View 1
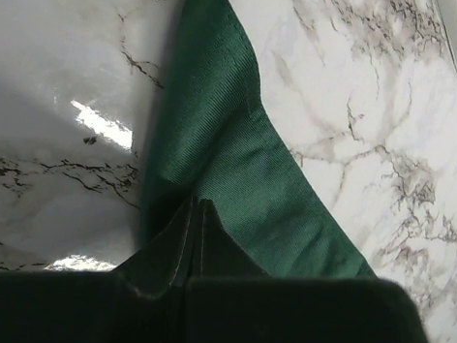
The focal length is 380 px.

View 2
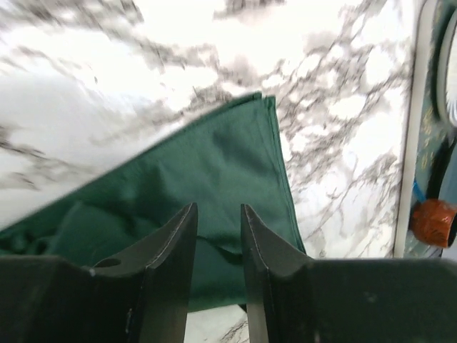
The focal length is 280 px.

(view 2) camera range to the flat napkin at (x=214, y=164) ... 0.202 meters
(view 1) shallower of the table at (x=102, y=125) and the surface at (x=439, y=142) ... The table at (x=102, y=125)
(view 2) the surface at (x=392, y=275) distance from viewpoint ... 0.033 meters
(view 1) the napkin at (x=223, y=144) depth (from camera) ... 0.153 meters
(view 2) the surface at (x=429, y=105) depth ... 0.439 meters
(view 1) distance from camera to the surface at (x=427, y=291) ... 0.413 meters
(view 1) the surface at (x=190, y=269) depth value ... 0.083 meters
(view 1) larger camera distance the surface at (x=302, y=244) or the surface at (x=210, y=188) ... The surface at (x=302, y=244)
